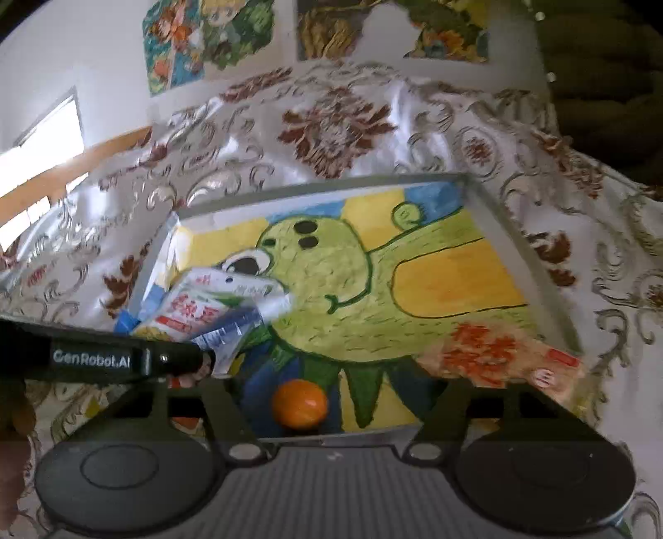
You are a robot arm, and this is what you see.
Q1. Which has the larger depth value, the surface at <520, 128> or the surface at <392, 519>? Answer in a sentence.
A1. From the camera's viewpoint, the farther of the surface at <520, 128> and the surface at <392, 519> is the surface at <520, 128>.

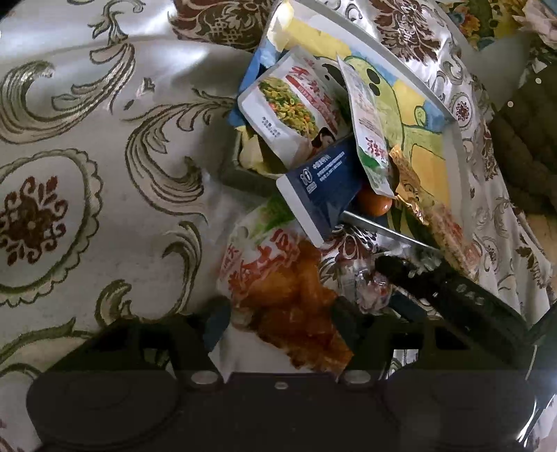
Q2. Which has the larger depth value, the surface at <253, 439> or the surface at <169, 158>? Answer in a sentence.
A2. From the camera's viewpoint, the farther of the surface at <253, 439> and the surface at <169, 158> is the surface at <169, 158>.

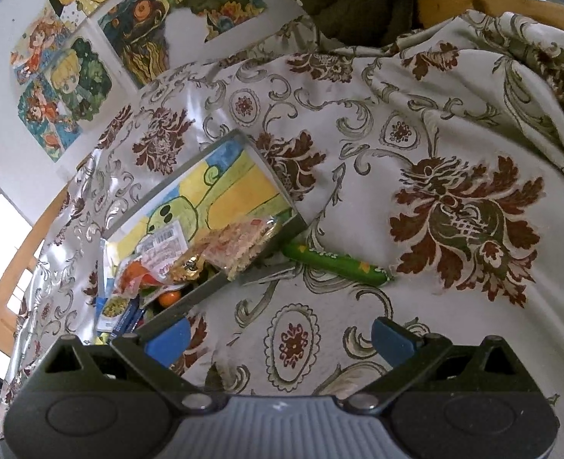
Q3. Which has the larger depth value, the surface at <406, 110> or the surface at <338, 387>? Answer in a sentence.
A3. From the camera's viewpoint, the farther of the surface at <406, 110> and the surface at <338, 387> is the surface at <406, 110>.

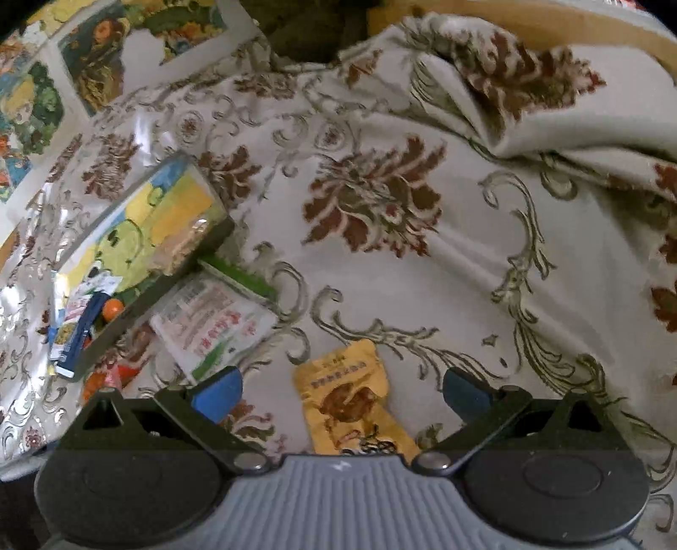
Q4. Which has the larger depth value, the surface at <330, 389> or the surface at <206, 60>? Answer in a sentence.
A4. From the camera's viewpoint, the farther of the surface at <330, 389> and the surface at <206, 60> is the surface at <206, 60>.

